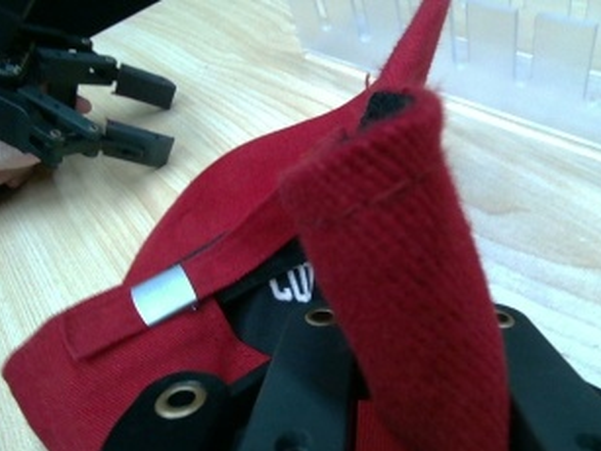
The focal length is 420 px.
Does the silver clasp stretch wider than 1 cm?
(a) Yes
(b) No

(a) Yes

